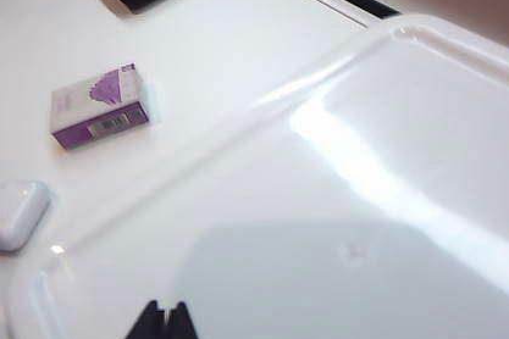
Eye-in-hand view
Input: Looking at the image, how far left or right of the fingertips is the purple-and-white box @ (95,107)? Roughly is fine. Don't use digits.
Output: Left: ten centimetres.
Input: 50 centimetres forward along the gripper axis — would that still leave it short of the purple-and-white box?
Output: No.
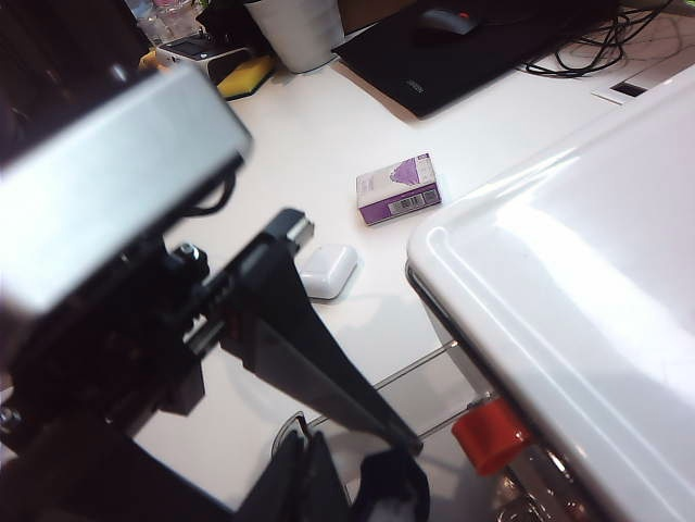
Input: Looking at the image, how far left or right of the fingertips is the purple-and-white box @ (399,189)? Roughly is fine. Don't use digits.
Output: Right: four centimetres.
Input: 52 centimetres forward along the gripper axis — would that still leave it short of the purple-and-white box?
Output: No.
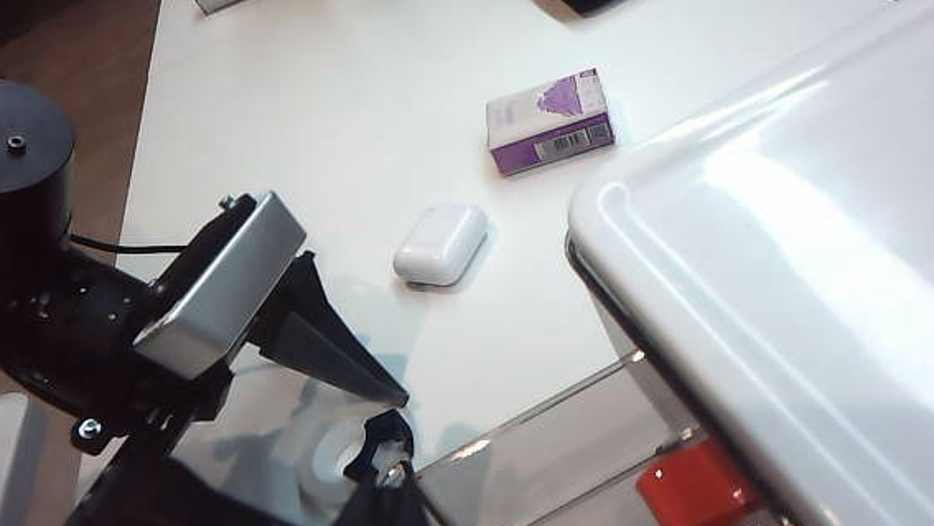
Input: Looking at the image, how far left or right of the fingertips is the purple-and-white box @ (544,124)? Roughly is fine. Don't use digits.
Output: Right: five centimetres.
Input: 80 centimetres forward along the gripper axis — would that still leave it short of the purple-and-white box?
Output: No.
